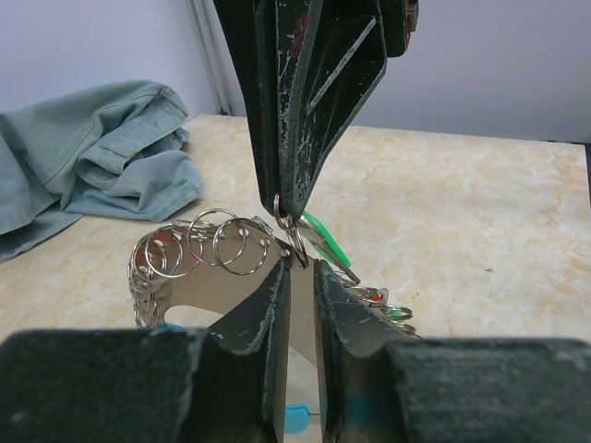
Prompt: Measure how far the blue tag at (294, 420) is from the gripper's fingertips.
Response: roughly 14.6 cm

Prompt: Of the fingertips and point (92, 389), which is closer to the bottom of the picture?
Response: point (92, 389)

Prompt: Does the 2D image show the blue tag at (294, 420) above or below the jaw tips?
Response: below

